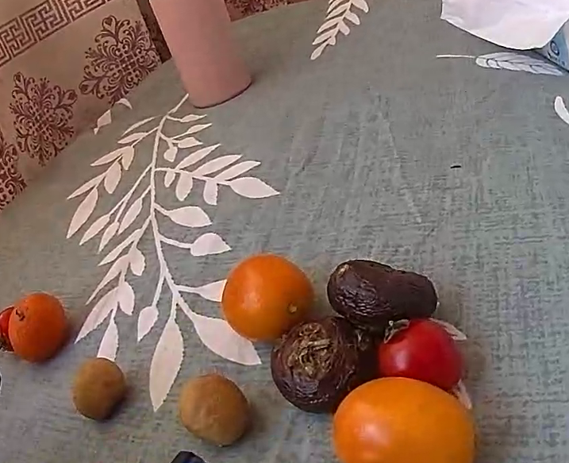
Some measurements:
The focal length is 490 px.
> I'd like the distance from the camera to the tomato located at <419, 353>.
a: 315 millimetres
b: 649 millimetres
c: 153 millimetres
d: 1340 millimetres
c: 153 millimetres
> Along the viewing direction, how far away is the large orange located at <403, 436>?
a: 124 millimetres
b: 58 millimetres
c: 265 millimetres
a: 124 millimetres
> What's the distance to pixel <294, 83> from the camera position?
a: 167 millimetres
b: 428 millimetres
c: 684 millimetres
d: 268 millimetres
b: 428 millimetres
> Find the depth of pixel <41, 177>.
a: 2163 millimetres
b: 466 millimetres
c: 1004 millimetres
b: 466 millimetres
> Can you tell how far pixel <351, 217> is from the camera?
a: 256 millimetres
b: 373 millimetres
a: 256 millimetres
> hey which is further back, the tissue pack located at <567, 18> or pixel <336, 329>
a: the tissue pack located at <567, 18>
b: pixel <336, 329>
a: the tissue pack located at <567, 18>
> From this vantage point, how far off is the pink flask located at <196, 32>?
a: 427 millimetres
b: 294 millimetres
a: 427 millimetres
